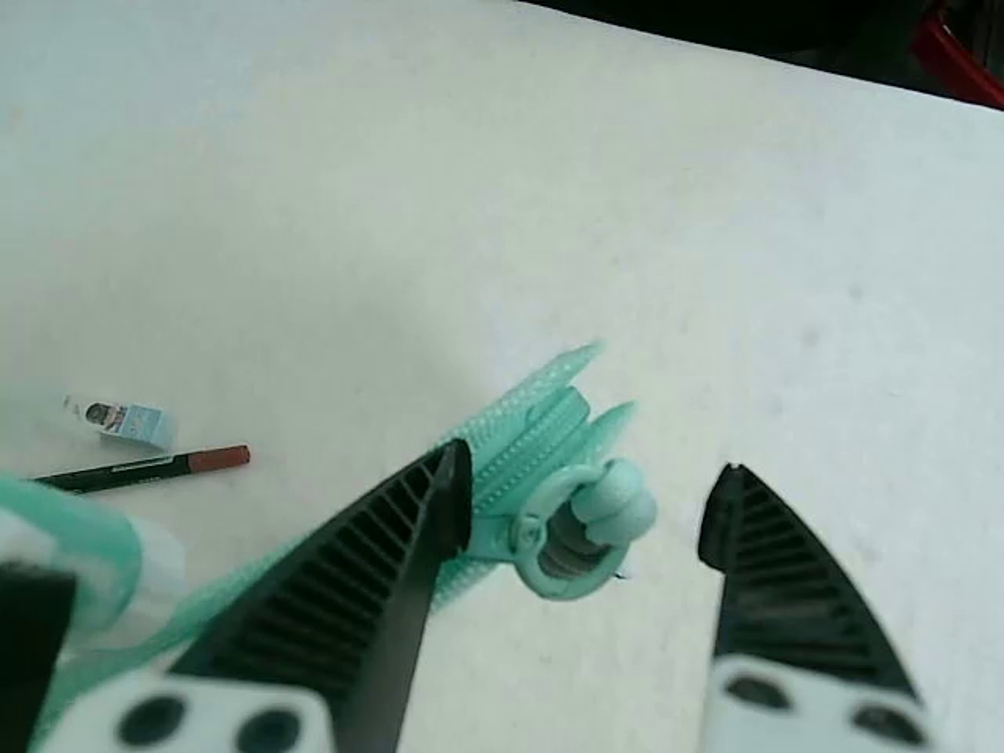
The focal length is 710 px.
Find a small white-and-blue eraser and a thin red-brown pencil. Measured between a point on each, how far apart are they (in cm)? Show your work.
Small white-and-blue eraser: pixel (120, 421), depth ≈ 31.0 cm
Thin red-brown pencil: pixel (149, 465), depth ≈ 30.7 cm
Difference in the image plane ≈ 2.4 cm
Depth difference = 31.0 - 30.7 = 0.3 cm
Total distance = √(difference in the image plane² + depth difference²) = √(2.4² + 0.3²) = 2.4 cm
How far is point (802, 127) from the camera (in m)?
0.318
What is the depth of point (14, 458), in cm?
31.0
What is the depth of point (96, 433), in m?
0.310
